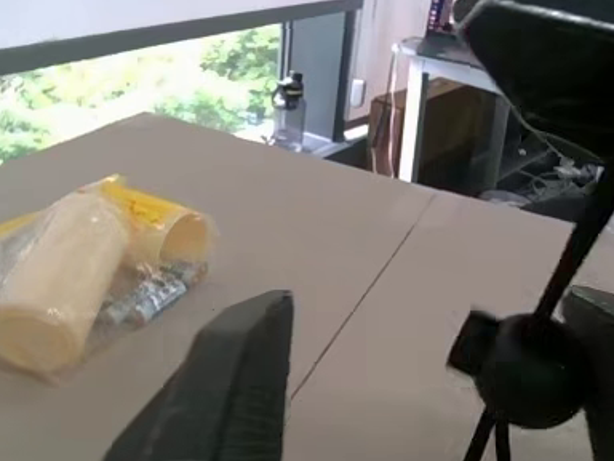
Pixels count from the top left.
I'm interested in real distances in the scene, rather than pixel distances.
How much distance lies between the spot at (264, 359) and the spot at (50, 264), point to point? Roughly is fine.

34 centimeters.

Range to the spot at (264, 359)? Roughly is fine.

8 centimeters.

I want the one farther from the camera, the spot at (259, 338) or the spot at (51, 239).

The spot at (51, 239).

